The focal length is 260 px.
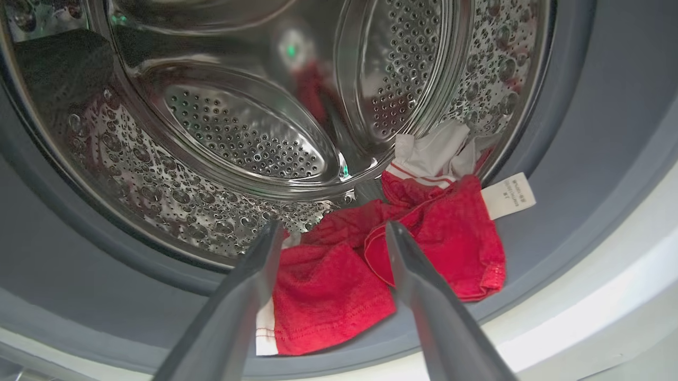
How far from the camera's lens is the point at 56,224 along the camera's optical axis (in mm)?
119

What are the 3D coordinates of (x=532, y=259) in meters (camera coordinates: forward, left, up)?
(0.152, -0.118, -0.043)

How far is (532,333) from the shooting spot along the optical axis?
179 mm

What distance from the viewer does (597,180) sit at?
0.119m

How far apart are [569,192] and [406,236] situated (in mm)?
115

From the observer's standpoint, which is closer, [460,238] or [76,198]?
[76,198]

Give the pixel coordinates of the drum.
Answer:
[159,180]

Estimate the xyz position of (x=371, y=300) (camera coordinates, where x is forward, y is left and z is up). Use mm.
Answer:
(198, -27, -86)

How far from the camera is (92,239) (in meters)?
0.137

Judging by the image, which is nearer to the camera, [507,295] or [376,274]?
[507,295]

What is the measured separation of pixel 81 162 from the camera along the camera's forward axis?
146mm

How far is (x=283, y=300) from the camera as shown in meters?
0.199

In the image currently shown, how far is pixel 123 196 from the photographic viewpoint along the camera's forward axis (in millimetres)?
175

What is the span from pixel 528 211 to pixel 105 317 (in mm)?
248

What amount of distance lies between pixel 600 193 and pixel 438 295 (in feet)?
0.389

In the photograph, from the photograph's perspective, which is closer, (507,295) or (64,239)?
(64,239)

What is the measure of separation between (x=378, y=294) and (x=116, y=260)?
17.3 centimetres

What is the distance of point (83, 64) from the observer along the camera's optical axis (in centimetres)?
15.2
